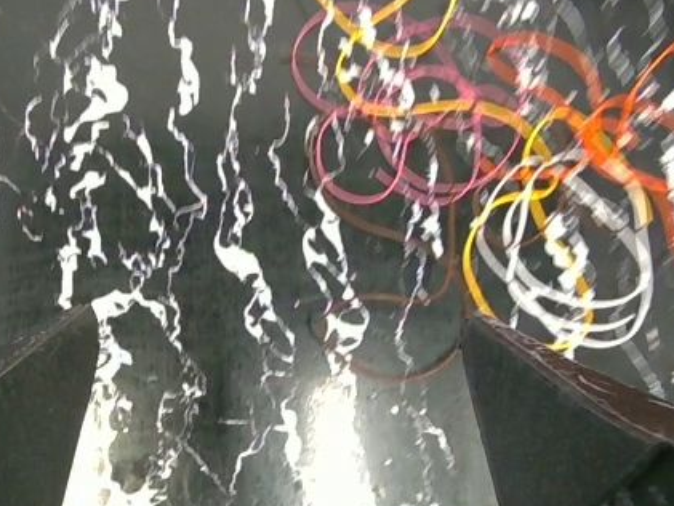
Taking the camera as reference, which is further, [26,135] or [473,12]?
[473,12]

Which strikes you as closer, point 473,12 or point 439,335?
point 439,335

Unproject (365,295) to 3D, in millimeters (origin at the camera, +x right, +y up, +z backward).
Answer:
(17, -26, -391)

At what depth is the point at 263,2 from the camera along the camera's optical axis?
1.404ft

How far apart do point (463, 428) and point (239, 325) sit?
14.9 cm

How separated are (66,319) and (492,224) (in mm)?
336

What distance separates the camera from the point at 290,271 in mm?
385

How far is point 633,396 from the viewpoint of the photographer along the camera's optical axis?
99mm

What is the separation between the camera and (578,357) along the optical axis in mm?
410

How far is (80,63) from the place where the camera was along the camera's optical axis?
389 mm

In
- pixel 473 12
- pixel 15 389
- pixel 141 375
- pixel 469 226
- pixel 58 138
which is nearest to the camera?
pixel 15 389

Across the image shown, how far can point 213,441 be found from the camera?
13.81 inches

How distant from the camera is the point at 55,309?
0.350m

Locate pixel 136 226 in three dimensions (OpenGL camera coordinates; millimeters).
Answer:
(-122, 16, -371)

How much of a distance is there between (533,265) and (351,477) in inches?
7.13

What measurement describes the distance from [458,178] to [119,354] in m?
0.244

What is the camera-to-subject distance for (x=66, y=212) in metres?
0.365

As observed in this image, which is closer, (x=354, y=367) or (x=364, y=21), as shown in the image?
(x=354, y=367)

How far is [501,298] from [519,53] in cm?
18.3

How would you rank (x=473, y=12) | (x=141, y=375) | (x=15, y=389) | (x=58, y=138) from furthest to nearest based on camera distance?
(x=473, y=12) → (x=58, y=138) → (x=141, y=375) → (x=15, y=389)

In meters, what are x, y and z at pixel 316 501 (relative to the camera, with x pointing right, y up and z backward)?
(-0.012, -0.141, -0.355)

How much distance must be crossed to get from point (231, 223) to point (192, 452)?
137 millimetres

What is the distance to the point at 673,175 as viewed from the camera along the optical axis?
0.460 metres
